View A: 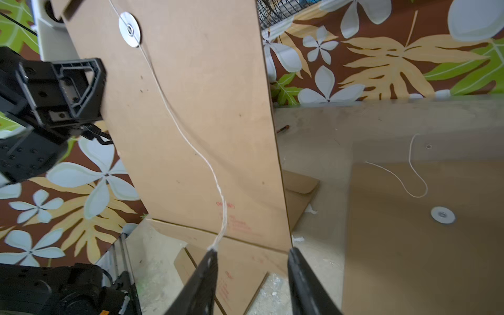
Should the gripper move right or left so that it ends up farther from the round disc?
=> left
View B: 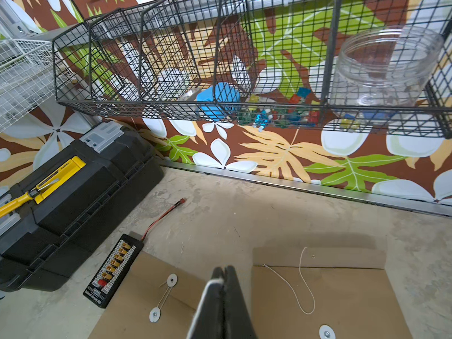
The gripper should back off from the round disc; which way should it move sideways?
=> right
